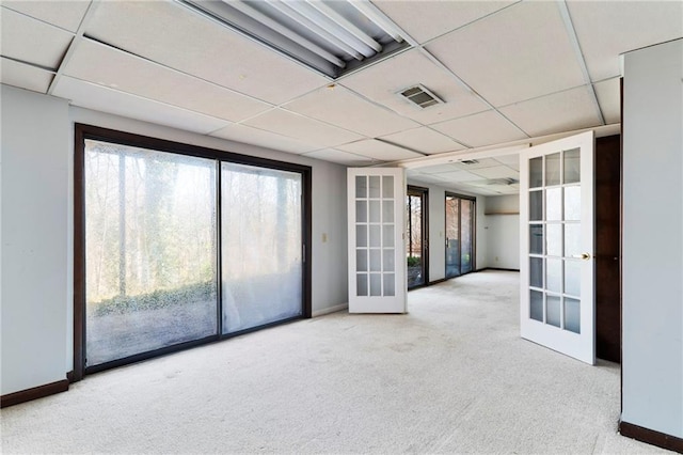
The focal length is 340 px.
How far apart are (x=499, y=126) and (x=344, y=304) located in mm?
3315

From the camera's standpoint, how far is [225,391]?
2611 millimetres

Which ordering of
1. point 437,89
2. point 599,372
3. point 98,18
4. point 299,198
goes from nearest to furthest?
point 98,18
point 437,89
point 599,372
point 299,198

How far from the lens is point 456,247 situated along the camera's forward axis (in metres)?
8.84

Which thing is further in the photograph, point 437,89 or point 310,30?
point 437,89

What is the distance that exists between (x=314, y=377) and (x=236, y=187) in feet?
7.48

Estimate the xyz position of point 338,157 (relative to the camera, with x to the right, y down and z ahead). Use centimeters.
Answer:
(-4, -98, 473)

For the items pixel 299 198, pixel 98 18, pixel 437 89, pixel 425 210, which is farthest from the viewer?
pixel 425 210

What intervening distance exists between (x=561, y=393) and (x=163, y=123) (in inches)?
160

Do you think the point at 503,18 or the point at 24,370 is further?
the point at 24,370

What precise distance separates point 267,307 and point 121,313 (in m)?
1.62

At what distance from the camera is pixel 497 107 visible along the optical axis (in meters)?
2.76

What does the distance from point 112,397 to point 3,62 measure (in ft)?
7.63

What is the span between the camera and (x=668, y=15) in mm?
1589

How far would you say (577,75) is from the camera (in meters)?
2.20

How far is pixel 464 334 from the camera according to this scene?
13.1 feet

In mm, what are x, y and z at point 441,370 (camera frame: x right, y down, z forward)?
(881, 1258, 2996)

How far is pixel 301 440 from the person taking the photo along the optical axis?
202cm

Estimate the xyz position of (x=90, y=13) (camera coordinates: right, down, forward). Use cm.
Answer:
(-116, -98, 156)

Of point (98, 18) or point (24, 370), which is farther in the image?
point (24, 370)

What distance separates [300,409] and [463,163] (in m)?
4.12

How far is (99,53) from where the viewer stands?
1928mm

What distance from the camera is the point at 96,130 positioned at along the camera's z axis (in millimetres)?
2895
